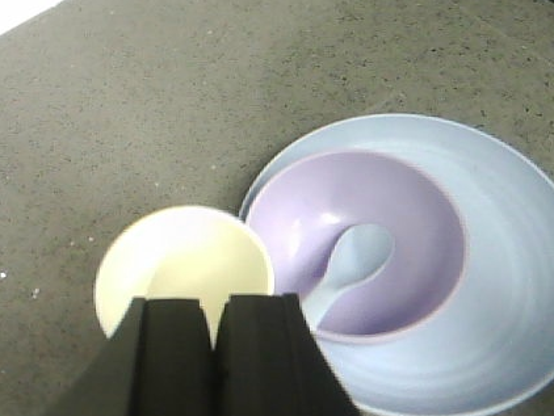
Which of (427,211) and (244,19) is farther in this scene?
(244,19)

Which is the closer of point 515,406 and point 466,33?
point 515,406

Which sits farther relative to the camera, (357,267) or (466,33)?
(466,33)

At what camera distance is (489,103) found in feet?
1.764

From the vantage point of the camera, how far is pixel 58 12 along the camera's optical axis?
626 mm

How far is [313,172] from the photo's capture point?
0.443 metres

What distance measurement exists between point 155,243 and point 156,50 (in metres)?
0.296

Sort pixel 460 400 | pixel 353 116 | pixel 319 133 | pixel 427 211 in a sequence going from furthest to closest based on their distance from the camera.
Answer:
pixel 353 116 > pixel 319 133 > pixel 427 211 > pixel 460 400

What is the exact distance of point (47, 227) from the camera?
49.5 cm

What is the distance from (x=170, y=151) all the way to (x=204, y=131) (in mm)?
34

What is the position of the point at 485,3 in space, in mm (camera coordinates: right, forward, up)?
(185, 598, 184)

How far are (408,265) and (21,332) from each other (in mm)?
272

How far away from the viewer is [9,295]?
1.528 ft

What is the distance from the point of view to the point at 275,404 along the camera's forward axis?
0.292ft

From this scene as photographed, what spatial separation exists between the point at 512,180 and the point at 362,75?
0.510 feet

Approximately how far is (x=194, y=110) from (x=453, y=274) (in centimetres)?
26.1

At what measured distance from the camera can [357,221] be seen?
46.7 cm

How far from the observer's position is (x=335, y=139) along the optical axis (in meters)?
0.493

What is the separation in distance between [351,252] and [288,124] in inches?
5.31

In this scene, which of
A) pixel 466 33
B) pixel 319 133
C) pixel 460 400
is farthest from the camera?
pixel 466 33

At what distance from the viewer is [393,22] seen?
1.941ft

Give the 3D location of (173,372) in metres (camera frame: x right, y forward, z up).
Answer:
(-0.015, 0.095, -0.024)

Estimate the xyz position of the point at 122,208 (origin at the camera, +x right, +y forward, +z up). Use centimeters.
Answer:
(-12.1, 50.1, 0.0)
